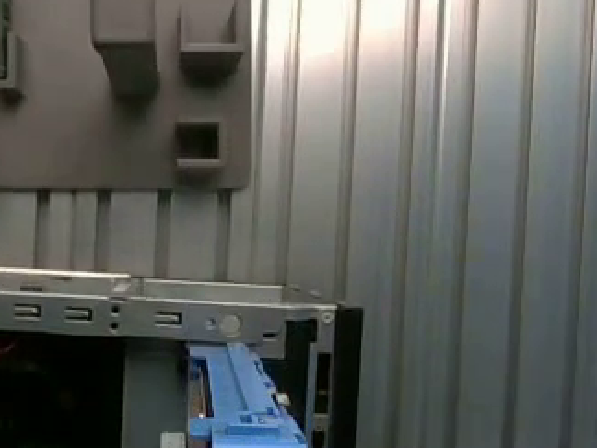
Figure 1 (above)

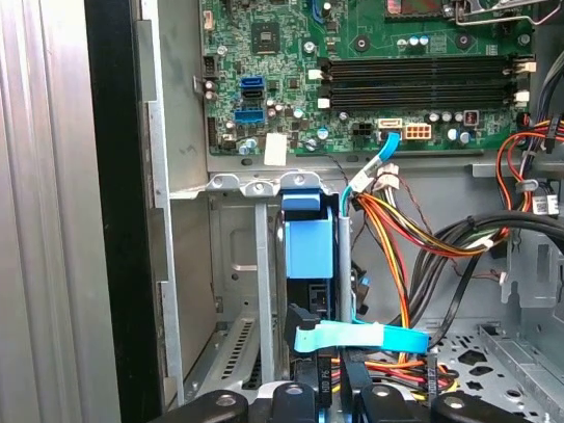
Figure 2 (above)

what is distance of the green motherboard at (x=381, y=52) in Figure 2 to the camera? The estimated depth of the green motherboard at (x=381, y=52) in Figure 2 from the camera is 30.7 centimetres.
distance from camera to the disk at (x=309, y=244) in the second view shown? From the look of it, the disk at (x=309, y=244) in the second view shown is 18.5 centimetres from the camera.
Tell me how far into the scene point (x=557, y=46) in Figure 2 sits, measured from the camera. Measured from the camera, point (x=557, y=46) in Figure 2 is 30.4 centimetres away.
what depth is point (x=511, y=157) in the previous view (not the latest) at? From where the picture was taken, point (x=511, y=157) in the previous view (not the latest) is about 51.3 centimetres away.
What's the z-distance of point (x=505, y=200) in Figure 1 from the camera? The depth of point (x=505, y=200) in Figure 1 is 51.1 centimetres.
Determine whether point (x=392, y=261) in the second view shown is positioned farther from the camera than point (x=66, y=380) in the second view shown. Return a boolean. False
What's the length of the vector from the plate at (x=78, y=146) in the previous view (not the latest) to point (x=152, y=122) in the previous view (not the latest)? Between the plate at (x=78, y=146) in the previous view (not the latest) and point (x=152, y=122) in the previous view (not the latest), the distance is 5.0 centimetres.
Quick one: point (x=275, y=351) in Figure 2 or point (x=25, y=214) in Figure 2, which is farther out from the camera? Of point (x=25, y=214) in Figure 2 and point (x=275, y=351) in Figure 2, the one with the larger depth is point (x=25, y=214) in Figure 2.
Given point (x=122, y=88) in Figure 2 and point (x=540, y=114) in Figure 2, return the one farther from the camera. Between point (x=122, y=88) in Figure 2 and point (x=540, y=114) in Figure 2, the one lying at greater depth is point (x=540, y=114) in Figure 2.
